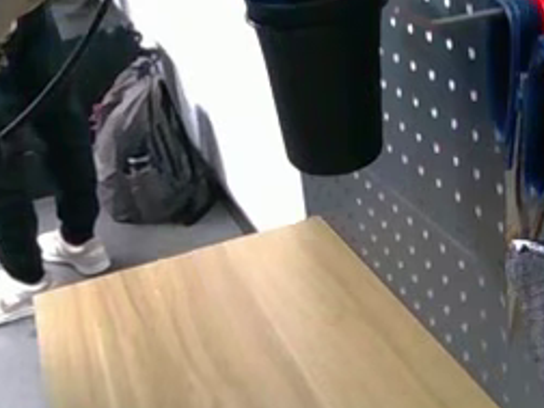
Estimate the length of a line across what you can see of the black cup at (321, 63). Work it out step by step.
Actual span ≈ 6.1 cm
Endpoints: (266, 63), (378, 63)
Apparent span = 378 − 266 = 112 px
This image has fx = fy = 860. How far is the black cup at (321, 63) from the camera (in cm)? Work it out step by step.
Distance from the camera = focal length × actual span ÷ apparent span = 860 × 6.1 ÷ 112 = 46.8 cm
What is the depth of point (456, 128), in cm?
52.4
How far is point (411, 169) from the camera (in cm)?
61.3
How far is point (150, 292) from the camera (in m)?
0.762
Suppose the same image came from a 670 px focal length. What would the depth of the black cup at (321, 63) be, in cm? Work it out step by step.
Distance from the camera = focal length × actual span ÷ apparent span = 670 × 6.1 ÷ 112 = 36.5 cm
